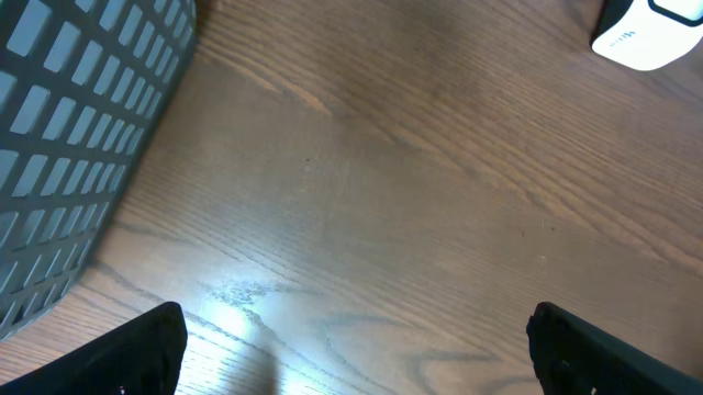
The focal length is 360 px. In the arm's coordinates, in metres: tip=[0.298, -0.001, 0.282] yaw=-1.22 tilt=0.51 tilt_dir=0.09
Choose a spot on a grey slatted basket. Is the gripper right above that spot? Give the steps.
Grey slatted basket: pixel (96, 54)
Where the gripper would land: (313, 238)
Offset right in the picture ≈ -0.139 m
Offset up in the picture ≈ 0.123 m
Picture right, in the arm's axes = (cos(yaw), sin(yaw)) = (cos(-1.22), sin(-1.22)) = (0.344, -0.939)
Picture up, in the arm's axes = (-sin(yaw), cos(yaw)) = (0.939, 0.344)
Move = offset right × picture right + offset up × picture up = -0.139 × (0.344, -0.939) + 0.123 × (0.939, 0.344) = (0.068, 0.173) m
New position = tip + move = (0.298, -0.001) + (0.068, 0.173) = (0.366, 0.172) m
Length of the move = √(0.068² + 0.173²) = 0.186 m
Lined up (within 0.02 m)? 0.186 ≥ 0.02, so no
